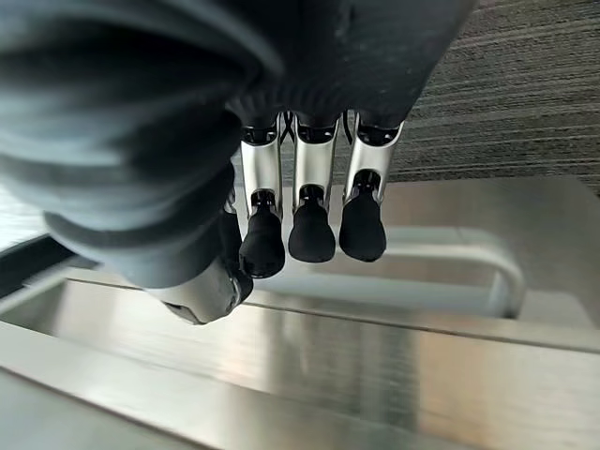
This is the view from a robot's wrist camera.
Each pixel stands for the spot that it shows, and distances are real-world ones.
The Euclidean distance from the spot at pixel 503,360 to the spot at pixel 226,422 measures 10 cm.
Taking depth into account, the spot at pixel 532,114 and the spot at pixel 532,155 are 7 cm apart.
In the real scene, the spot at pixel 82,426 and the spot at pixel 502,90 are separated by 65 cm, point to point.
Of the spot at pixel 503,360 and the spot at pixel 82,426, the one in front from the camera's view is the spot at pixel 503,360.
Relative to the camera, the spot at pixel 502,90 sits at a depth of 48 cm.
